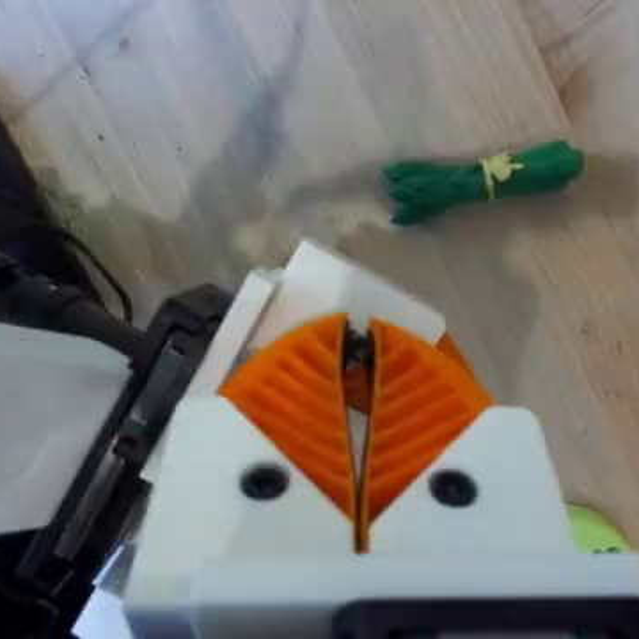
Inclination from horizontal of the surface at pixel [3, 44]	0 degrees
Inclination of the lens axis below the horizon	76 degrees
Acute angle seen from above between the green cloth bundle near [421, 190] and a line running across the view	12 degrees
